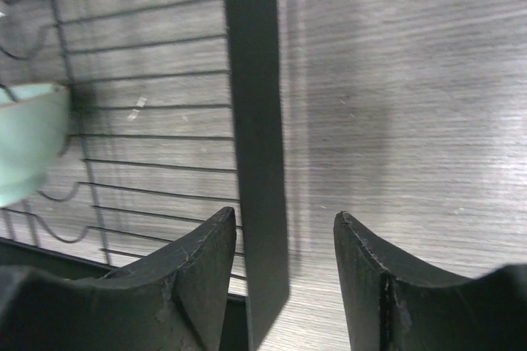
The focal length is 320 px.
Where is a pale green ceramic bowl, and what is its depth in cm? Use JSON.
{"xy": [25, 123], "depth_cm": 17.7}
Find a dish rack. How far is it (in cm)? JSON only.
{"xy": [99, 87], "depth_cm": 22.7}
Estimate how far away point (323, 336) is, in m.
0.21
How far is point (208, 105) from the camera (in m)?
0.20
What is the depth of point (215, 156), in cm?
20.7
